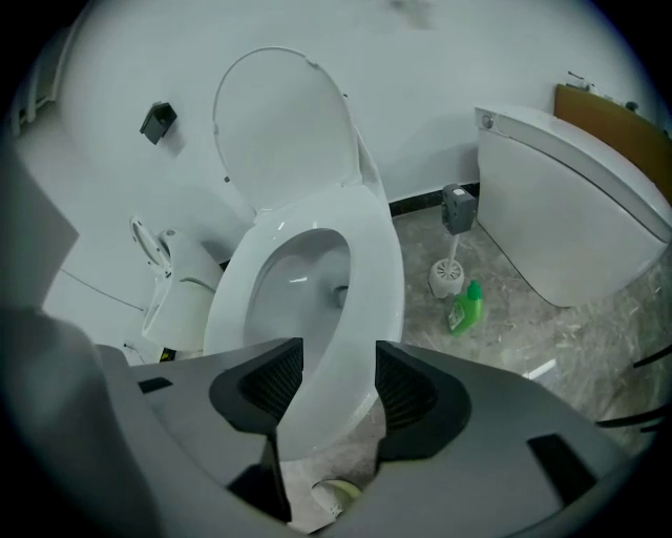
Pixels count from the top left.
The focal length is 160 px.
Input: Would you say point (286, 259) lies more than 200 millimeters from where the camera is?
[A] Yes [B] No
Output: [A]
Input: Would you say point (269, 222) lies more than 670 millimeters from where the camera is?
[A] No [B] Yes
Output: [A]
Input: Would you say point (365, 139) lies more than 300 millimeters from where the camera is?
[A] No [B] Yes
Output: [B]
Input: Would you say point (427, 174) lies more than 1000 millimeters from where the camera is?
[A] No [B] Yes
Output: [A]
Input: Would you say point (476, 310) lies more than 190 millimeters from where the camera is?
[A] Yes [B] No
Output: [A]
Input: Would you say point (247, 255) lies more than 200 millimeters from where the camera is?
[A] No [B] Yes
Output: [B]
